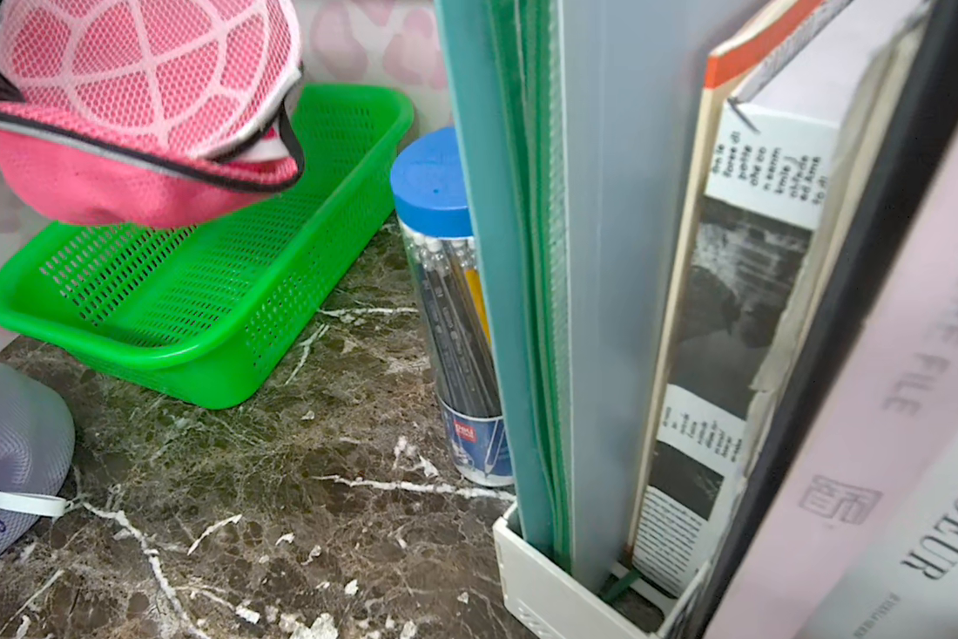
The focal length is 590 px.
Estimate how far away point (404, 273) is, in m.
0.560
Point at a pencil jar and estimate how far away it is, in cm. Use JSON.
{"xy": [429, 188], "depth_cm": 25.9}
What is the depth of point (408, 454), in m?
0.428
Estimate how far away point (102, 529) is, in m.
0.436
